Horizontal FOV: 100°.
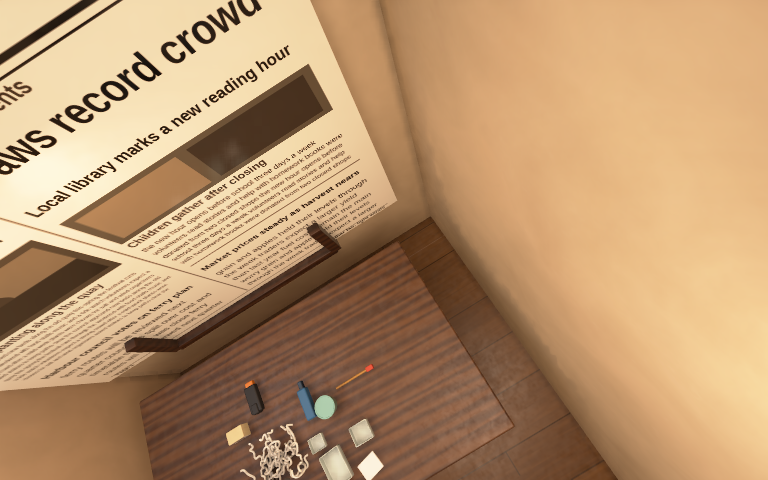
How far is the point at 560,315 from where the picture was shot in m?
1.146

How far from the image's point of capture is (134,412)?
2.159m

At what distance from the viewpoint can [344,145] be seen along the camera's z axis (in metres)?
1.272

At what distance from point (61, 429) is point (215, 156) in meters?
1.928

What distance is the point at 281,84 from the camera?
0.939 m

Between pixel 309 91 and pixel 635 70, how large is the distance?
85.1 centimetres

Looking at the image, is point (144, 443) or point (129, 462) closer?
point (129, 462)

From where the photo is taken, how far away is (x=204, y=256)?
1.398 meters

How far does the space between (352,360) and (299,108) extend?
121.8cm

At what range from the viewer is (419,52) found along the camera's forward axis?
0.958 meters

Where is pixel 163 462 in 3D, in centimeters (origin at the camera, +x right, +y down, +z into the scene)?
(-116.9, 117.9, 171.1)

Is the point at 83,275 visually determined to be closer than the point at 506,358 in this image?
Yes

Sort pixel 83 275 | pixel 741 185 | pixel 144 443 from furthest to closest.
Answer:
pixel 144 443, pixel 83 275, pixel 741 185

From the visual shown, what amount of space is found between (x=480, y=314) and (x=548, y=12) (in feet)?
6.768

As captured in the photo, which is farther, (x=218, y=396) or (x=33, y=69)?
(x=218, y=396)

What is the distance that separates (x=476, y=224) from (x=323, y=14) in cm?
99.7

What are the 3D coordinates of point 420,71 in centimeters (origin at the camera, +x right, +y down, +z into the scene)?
(11.7, -54.1, 103.7)

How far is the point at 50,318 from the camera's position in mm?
1241

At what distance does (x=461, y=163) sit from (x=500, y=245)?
386 millimetres

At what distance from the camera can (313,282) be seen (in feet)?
8.293

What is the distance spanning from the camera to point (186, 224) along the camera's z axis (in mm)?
1196

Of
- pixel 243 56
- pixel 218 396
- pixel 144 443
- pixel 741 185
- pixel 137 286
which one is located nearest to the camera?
pixel 741 185

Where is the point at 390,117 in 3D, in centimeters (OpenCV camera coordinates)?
(2.9, -55.6, 146.4)
